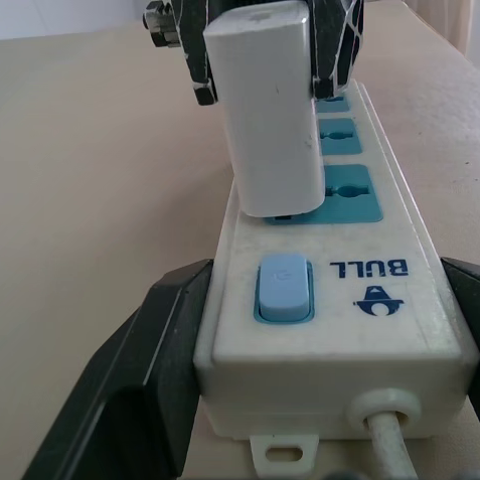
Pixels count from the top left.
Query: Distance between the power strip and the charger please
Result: 44 mm
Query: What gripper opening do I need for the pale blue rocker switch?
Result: 12 mm
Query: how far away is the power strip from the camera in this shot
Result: 86 mm
